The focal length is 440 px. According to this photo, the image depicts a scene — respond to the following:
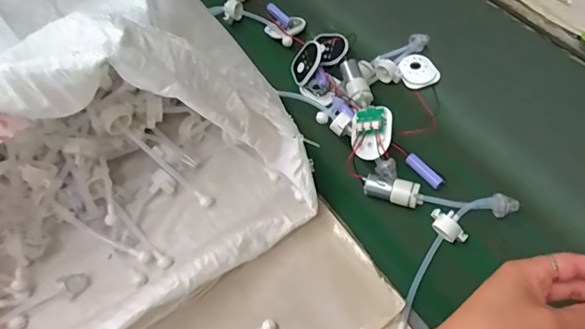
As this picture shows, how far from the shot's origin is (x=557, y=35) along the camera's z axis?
0.583 metres

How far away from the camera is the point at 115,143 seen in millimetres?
502

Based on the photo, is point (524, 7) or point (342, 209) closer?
point (342, 209)

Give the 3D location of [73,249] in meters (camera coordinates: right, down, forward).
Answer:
(-0.233, 0.092, 0.523)

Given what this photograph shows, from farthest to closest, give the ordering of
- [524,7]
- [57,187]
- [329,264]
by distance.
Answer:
[524,7] → [57,187] → [329,264]

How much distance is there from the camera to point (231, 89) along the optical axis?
16.31 inches

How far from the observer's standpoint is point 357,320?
0.412m

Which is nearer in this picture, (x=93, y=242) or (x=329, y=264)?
(x=329, y=264)

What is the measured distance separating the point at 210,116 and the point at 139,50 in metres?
0.075

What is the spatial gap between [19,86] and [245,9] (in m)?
0.448

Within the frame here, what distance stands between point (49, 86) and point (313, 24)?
44.6 cm

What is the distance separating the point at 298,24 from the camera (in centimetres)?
66.5

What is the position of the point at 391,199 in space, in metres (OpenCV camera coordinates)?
(0.109, 0.038, 0.470)

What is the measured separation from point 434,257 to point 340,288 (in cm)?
9.9

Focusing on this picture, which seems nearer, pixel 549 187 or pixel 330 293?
pixel 330 293

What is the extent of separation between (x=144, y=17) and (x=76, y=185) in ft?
0.695

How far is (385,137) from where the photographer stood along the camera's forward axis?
46.9 cm

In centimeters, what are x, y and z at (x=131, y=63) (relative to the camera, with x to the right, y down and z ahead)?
(-10.9, -7.0, 32.5)

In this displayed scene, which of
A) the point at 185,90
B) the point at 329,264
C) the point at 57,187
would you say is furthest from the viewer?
the point at 57,187

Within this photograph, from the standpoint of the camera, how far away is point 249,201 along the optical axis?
0.511m

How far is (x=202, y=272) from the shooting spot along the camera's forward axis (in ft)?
1.386

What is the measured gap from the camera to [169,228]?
1.662ft

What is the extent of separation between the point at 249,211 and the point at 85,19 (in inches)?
9.38
